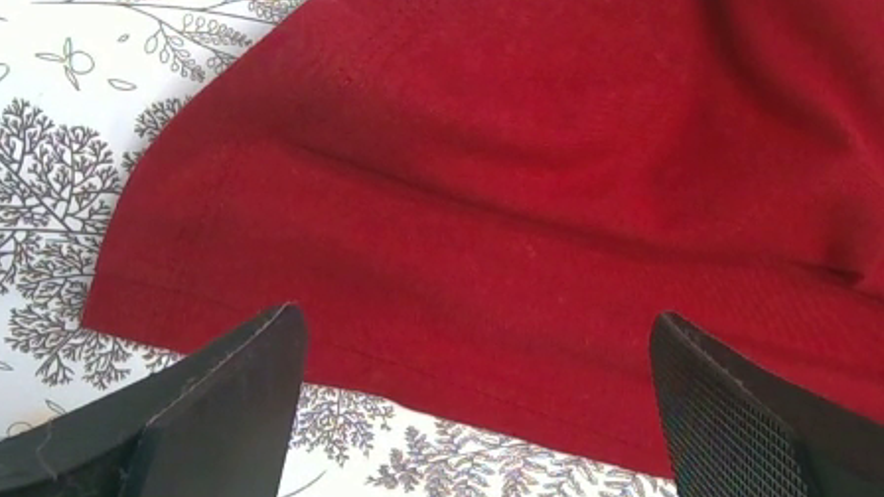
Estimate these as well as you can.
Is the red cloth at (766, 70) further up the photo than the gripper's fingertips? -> yes
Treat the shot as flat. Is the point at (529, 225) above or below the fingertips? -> above
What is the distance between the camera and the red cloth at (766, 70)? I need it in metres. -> 0.239 meters
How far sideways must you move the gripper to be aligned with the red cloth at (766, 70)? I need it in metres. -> right by 0.090 meters
